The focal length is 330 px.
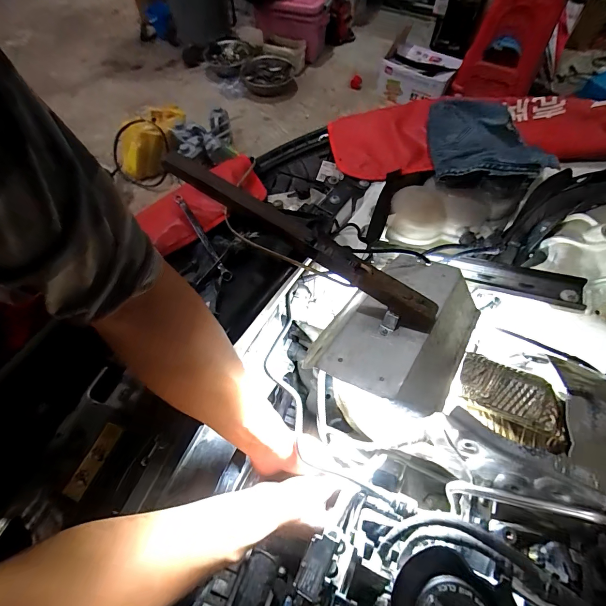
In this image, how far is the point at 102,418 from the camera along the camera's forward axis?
1.357 feet

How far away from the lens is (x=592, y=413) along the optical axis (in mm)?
309

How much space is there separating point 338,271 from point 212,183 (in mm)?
218

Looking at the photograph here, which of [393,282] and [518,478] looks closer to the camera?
[518,478]

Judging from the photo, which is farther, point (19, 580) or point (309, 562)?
point (309, 562)

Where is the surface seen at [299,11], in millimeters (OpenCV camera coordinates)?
(-20, -1828, 2070)

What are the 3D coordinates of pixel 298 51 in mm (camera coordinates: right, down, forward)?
(-27, -1635, 2140)

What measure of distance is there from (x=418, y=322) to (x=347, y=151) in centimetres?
37.3

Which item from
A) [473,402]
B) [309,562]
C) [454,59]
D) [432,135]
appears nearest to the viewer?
[309,562]

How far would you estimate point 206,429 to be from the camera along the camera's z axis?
43.7 centimetres

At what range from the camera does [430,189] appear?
55.5 cm

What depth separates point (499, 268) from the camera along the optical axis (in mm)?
504

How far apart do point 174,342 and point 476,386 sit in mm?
311

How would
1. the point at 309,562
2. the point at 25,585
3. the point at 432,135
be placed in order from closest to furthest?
the point at 25,585, the point at 309,562, the point at 432,135

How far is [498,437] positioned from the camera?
311mm

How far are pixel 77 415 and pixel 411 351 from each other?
1.387 feet

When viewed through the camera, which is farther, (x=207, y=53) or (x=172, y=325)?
(x=207, y=53)

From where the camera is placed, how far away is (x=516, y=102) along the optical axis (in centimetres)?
63.6

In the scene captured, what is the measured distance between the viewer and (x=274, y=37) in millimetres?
2205

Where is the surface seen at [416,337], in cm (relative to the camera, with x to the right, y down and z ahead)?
(12.8, 3.8, 37.2)

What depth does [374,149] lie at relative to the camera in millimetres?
588

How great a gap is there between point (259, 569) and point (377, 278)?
0.728 meters

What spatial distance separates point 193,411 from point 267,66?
8.323ft
